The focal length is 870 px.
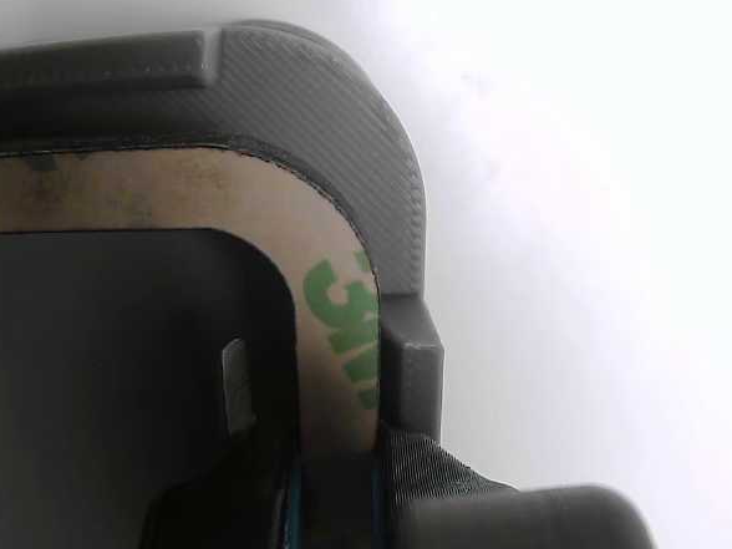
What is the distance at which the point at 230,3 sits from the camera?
17.1 centimetres

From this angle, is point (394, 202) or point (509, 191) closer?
point (394, 202)

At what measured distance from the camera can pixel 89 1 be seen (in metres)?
0.17

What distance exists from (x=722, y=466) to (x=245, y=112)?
0.17m

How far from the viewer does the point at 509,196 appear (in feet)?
0.62

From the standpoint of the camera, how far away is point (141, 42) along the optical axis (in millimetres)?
105

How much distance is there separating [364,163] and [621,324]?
98mm

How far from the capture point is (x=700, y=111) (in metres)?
0.19

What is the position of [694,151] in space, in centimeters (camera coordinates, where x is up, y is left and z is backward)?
(3.0, -7.8, -19.0)

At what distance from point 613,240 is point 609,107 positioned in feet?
0.10

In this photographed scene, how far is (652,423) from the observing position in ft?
0.70

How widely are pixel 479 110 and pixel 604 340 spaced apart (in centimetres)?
6.5

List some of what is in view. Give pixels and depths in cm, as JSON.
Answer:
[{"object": "light grey holder", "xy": [346, 110], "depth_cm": 13.1}]

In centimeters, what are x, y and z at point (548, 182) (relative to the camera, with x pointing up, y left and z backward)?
(2.1, -4.1, -19.0)

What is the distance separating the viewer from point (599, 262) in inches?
7.76

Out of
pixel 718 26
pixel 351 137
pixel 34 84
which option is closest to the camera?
pixel 34 84

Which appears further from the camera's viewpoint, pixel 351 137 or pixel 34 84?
pixel 351 137

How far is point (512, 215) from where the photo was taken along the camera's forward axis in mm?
192
